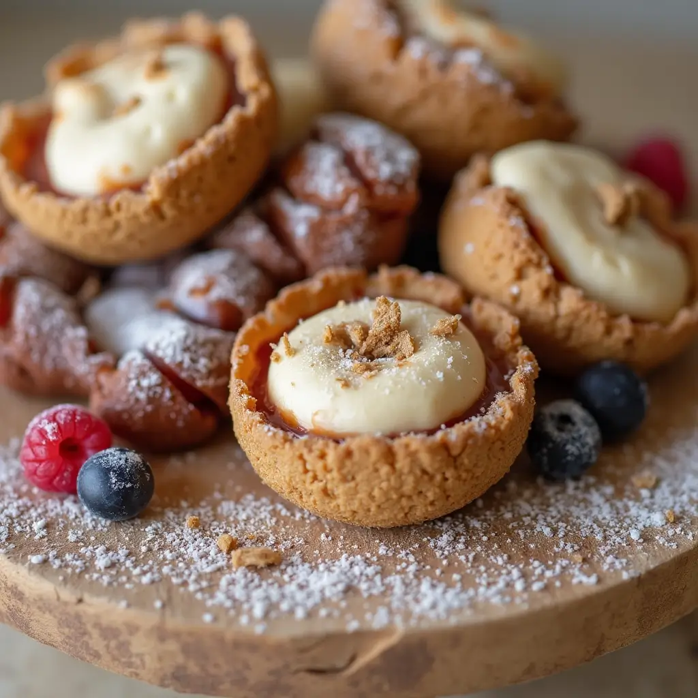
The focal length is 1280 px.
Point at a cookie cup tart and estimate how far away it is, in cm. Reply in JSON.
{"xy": [380, 395], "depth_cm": 23.3}
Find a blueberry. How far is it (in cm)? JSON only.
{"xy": [563, 439], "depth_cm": 25.2}
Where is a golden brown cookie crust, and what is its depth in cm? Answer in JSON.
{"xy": [372, 458], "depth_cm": 22.7}
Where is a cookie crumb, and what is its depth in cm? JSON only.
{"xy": [387, 333], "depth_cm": 24.4}
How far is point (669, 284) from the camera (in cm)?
27.7
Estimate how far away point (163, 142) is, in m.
0.270
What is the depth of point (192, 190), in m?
0.268
